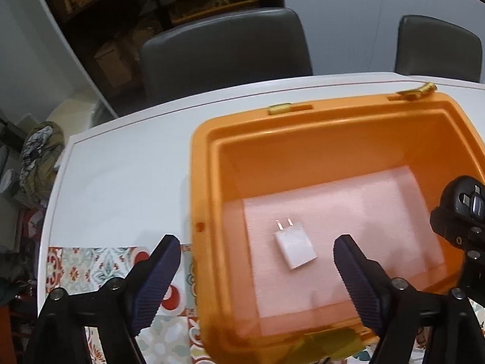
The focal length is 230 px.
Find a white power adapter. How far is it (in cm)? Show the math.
Position in the image: (295, 245)
Opposite edges: (279, 247), (306, 234)
Size in pixels = √((306 − 279)² + (247 − 234)²) = 30 px
Real size ≈ 3.3 cm
Distance from the camera = focal length × real size / size in pixels = 230 × 3.3 / 30 = 25.3 cm
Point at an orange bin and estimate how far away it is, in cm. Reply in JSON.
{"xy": [279, 156], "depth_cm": 22.8}
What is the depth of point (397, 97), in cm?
18.9
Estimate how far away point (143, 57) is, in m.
0.406
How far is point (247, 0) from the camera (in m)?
0.690
